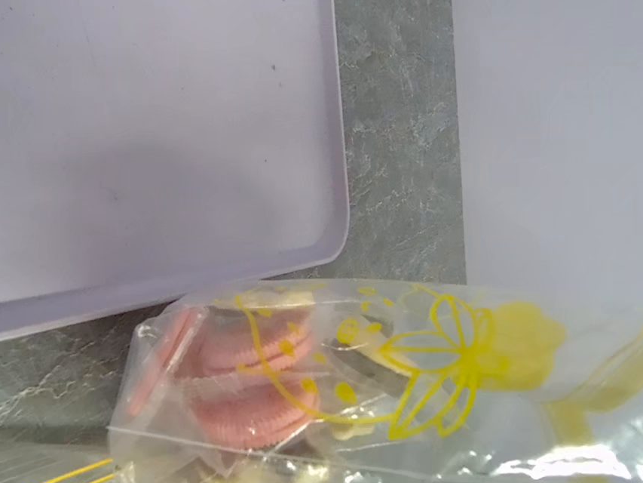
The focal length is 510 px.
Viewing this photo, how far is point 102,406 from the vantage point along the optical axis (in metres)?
0.20

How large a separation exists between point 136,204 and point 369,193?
23.8cm

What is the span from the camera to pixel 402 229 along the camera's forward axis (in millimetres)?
483

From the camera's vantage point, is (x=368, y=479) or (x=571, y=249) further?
(x=571, y=249)

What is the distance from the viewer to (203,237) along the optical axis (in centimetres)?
25.9

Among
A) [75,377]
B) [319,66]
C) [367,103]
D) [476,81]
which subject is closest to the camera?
[75,377]

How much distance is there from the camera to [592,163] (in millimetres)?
616

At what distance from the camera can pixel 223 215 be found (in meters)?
0.27

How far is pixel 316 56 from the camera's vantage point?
0.36 meters

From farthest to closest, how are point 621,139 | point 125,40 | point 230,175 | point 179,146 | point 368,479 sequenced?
point 621,139 > point 230,175 > point 179,146 > point 125,40 > point 368,479

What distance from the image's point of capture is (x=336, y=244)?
1.150ft

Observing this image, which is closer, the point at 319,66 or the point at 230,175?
the point at 230,175

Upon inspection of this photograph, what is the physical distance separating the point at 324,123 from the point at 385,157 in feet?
0.35

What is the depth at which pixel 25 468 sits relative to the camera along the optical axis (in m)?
0.17

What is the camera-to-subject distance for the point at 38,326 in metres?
0.17

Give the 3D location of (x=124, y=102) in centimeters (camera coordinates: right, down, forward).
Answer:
(-8.9, -5.8, 22.1)

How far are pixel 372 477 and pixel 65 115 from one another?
0.556ft

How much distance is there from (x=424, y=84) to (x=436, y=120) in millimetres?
41

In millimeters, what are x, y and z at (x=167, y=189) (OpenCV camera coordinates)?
(-75, -23, 239)

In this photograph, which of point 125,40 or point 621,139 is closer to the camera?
point 125,40

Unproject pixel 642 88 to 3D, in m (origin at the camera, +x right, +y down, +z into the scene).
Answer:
(0.333, -0.149, 0.597)

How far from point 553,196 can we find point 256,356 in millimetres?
547

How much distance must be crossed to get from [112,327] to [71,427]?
0.04 metres
